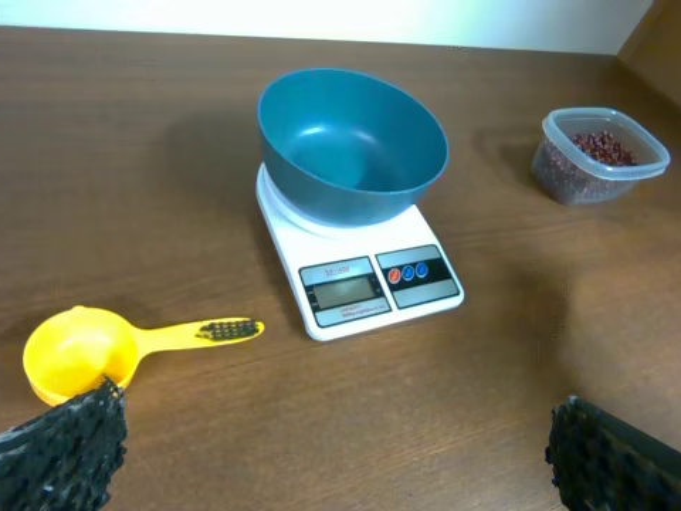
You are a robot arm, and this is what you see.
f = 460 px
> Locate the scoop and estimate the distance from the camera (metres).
(73,352), 0.31 m
